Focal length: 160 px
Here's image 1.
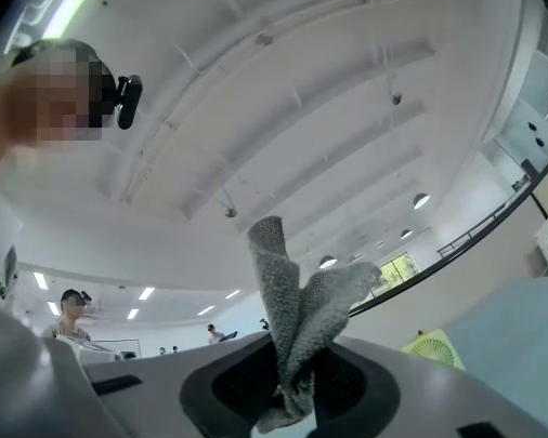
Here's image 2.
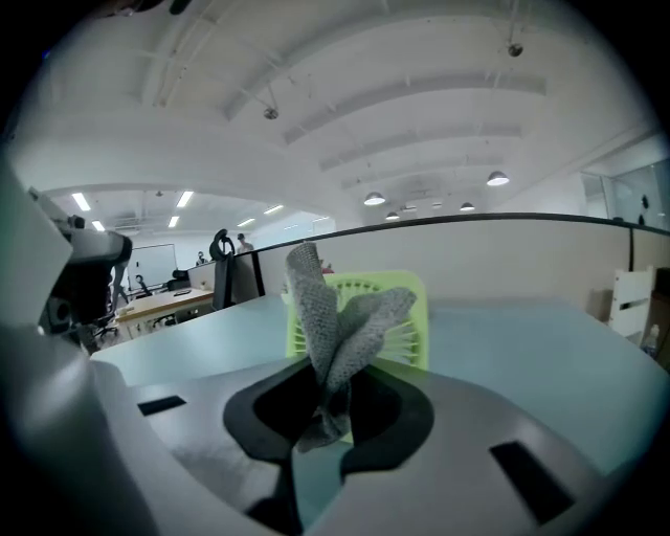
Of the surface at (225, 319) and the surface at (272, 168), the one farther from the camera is the surface at (272, 168).
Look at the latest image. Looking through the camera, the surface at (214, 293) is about 0.94m away.
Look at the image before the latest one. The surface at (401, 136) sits 3.21m from the camera.
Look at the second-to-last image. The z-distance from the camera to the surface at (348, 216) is 5.07m.
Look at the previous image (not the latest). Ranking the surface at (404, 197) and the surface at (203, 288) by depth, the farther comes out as the surface at (404, 197).
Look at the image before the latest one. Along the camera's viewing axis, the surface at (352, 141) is 3.19m out.
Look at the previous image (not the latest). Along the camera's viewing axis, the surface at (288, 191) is 3.70m out.
